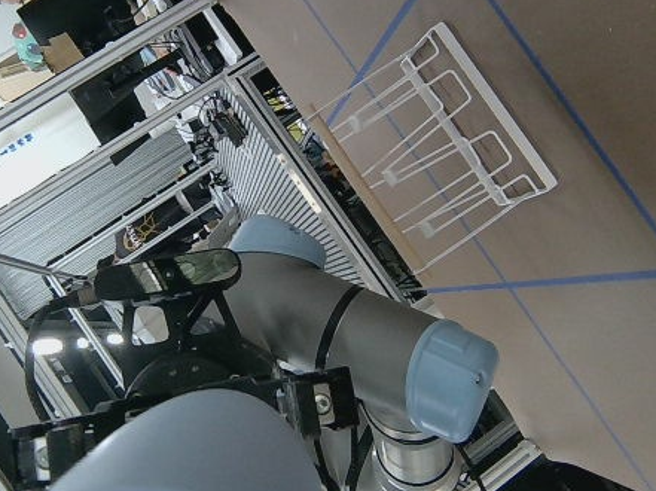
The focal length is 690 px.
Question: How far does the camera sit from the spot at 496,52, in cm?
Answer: About 74 centimetres.

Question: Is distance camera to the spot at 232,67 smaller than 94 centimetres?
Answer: No

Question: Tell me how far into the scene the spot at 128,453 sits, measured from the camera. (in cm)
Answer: Maybe 14 centimetres.

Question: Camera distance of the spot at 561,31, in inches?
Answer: Approximately 25 inches.

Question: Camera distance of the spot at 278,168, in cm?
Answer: Approximately 219 centimetres.

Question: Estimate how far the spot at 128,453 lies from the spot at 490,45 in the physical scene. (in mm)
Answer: Somewhere around 679 millimetres.

